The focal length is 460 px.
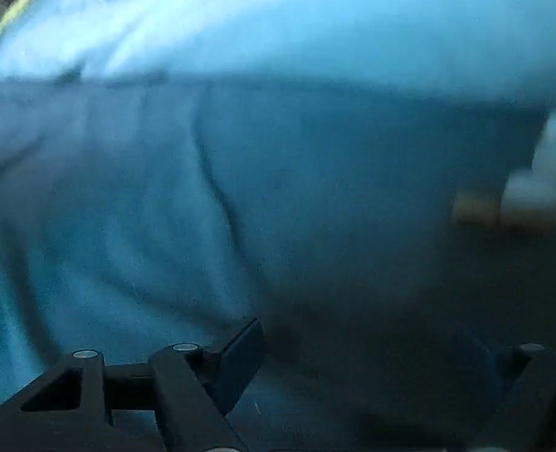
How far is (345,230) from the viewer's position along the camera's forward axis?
21.9 centimetres

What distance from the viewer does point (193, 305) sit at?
187 millimetres

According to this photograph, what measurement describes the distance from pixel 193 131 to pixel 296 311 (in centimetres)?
20.9

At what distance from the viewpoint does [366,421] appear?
133 millimetres

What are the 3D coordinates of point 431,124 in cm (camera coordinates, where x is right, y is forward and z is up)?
(11.2, 31.5, 7.5)

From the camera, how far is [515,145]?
0.28m

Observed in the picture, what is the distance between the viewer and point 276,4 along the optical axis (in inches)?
16.16

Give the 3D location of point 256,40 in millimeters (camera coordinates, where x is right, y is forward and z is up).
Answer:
(-26, 426, 183)

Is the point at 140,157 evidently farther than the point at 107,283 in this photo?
Yes

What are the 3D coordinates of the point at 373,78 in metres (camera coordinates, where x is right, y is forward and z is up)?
(0.083, 0.387, 0.133)

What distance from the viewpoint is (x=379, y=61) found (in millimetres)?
380

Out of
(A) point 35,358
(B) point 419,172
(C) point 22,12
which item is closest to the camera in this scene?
(A) point 35,358

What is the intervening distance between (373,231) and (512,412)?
0.505ft

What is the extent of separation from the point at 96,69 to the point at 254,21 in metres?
0.24

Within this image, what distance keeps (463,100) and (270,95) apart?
0.557 ft

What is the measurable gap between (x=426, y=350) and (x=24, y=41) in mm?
797

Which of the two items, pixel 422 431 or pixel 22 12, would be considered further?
pixel 22 12

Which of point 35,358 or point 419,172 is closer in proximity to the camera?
point 35,358

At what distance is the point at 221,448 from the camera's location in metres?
0.07

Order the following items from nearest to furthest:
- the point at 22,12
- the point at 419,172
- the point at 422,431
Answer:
the point at 422,431 → the point at 419,172 → the point at 22,12

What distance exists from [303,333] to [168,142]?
0.695 ft

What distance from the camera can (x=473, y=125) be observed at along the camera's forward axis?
0.31m

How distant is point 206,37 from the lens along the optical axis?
44.8 cm
